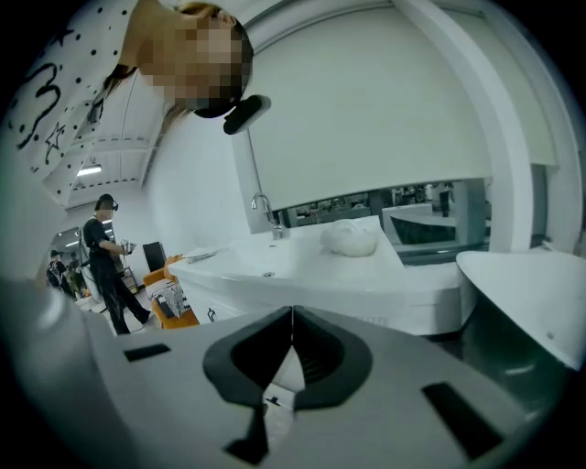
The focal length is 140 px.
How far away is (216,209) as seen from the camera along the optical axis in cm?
106.2

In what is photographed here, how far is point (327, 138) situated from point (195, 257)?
1.037m

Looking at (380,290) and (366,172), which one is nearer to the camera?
(380,290)

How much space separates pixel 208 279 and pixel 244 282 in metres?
0.169

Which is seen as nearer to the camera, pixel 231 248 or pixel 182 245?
pixel 231 248

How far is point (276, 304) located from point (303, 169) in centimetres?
82.4

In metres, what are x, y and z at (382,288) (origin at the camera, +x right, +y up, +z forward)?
(0.114, -0.065, 0.154)

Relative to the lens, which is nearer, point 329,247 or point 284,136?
point 329,247

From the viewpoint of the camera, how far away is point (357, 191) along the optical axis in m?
0.729

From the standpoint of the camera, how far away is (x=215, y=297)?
445 mm

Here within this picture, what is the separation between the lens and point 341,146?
0.689 m

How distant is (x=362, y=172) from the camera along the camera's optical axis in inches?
27.01

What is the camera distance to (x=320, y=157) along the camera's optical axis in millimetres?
765

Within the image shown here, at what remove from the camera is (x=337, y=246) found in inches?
14.77

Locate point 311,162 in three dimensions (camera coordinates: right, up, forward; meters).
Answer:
(0.115, 0.468, 0.798)

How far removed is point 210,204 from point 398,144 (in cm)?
142.1

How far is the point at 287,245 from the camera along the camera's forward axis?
654mm

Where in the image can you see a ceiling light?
[90, 170]
